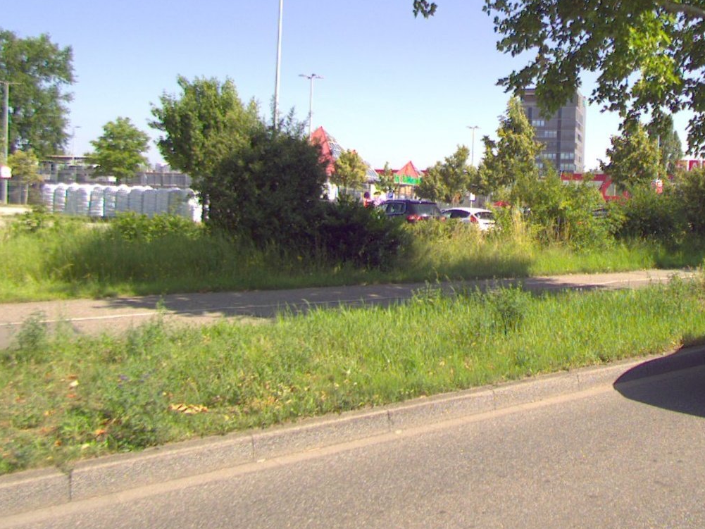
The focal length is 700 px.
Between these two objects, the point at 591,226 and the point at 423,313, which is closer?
the point at 423,313

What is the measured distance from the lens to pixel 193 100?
34452 millimetres

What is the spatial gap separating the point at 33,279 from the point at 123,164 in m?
49.4

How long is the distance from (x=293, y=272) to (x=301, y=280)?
101 centimetres

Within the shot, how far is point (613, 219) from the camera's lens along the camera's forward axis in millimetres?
21693

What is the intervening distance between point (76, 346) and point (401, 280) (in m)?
8.13

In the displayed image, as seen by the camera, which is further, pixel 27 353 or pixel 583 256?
pixel 583 256

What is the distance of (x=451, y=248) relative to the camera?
1708 centimetres

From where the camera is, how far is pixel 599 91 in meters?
12.7

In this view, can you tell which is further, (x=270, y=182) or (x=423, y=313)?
(x=270, y=182)

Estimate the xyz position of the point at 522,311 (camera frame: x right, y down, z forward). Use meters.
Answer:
(1.86, 0.50, 7.46)

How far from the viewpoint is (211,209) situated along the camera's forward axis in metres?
15.5

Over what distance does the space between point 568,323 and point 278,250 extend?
8834mm

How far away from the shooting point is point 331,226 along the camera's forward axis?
604 inches

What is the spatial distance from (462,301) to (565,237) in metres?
11.8

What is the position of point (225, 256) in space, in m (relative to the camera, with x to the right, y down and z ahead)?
(-2.40, -0.16, 14.12)

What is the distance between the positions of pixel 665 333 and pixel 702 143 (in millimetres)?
7670

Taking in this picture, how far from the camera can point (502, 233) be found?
19.0 m

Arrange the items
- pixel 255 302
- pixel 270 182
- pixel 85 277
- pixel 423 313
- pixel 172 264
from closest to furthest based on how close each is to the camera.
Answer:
pixel 423 313 → pixel 255 302 → pixel 85 277 → pixel 172 264 → pixel 270 182

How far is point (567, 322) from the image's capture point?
7503mm

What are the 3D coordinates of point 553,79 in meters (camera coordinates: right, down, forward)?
(3.46, -3.08, 11.59)

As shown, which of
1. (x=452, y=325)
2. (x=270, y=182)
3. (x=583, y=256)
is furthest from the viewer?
(x=583, y=256)

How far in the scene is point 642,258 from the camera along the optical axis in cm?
1904
